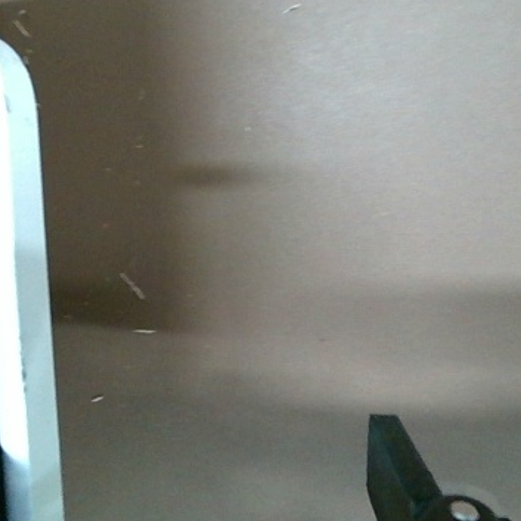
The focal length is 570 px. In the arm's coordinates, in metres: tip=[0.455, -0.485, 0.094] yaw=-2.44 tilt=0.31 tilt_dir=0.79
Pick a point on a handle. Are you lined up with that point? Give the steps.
Handle: at (19, 294)
Going straight down, the gripper lands at: (282, 322)
Error right in the image ≈ -0.021 m
Error up in the image ≈ 0.051 m
Image right, in the arm's axes = (cos(yaw), sin(yaw)) = (cos(-2.44), sin(-2.44)) = (-0.764, -0.645)
Image up, in the arm's axes = (-sin(yaw), cos(yaw)) = (0.645, -0.764)
Move = error right × image right + error up × image up = -0.021 × (-0.764, -0.645) + 0.051 × (0.645, -0.764) = (0.049, -0.025) m
New position = tip + move = (0.455, -0.485) + (0.049, -0.025) = (0.504, -0.510) m
Length of the move = √(0.049² + (-0.025)²) = 0.055 m
Lined up (within 0.02 m)? 0.055 ≥ 0.02, so no
